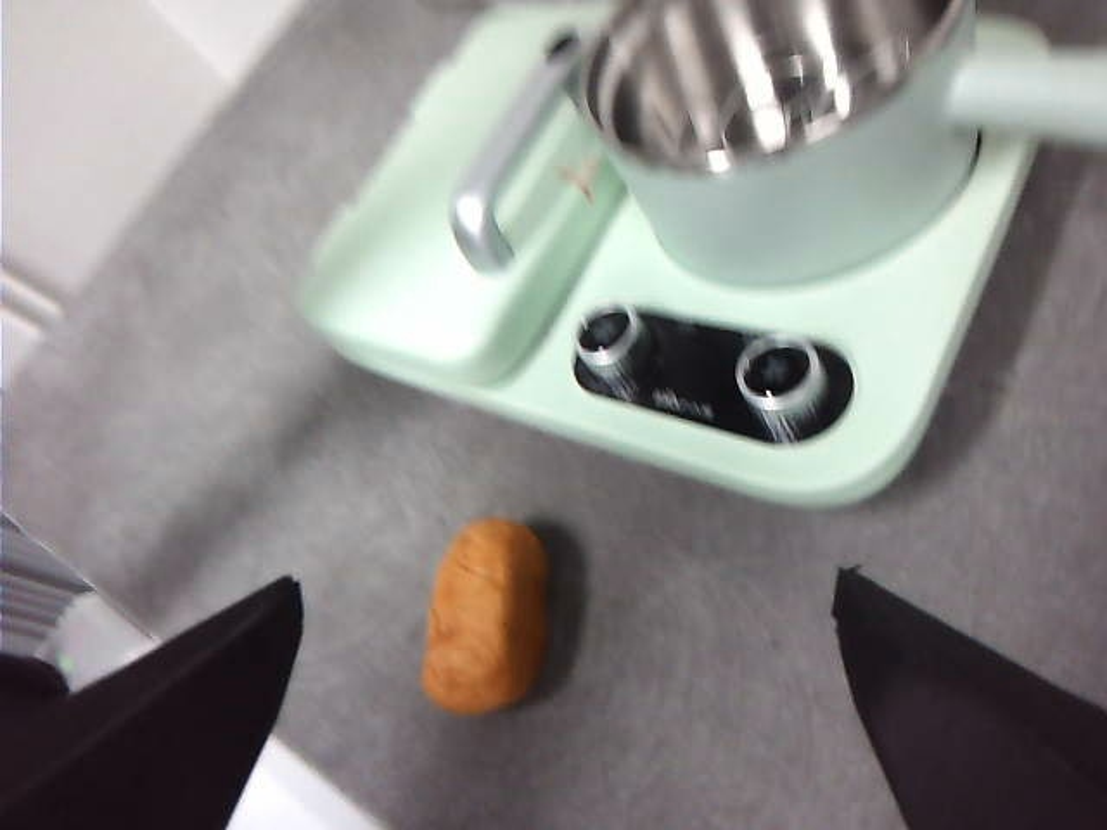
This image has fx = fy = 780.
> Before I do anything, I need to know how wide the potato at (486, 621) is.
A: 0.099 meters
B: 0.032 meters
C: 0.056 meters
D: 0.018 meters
C: 0.056 meters
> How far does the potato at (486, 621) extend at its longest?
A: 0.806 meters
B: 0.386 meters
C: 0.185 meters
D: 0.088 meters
D: 0.088 meters
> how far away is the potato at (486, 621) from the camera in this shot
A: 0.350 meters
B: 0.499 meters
A: 0.350 meters
